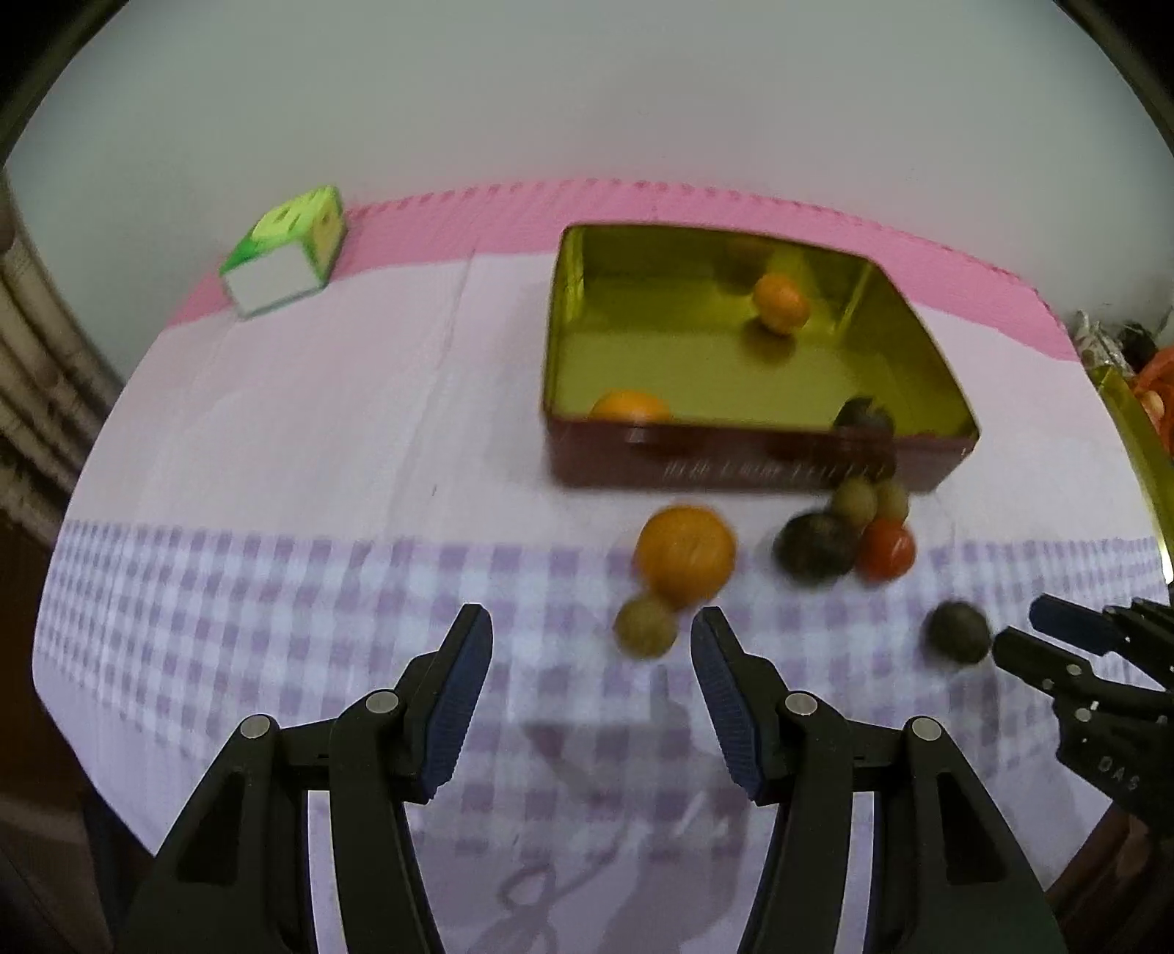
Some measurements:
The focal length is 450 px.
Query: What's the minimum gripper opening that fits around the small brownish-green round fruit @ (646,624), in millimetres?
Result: Approx. 24 millimetres
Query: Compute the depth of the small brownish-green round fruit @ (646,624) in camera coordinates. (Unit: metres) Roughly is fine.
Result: Approx. 0.16 metres
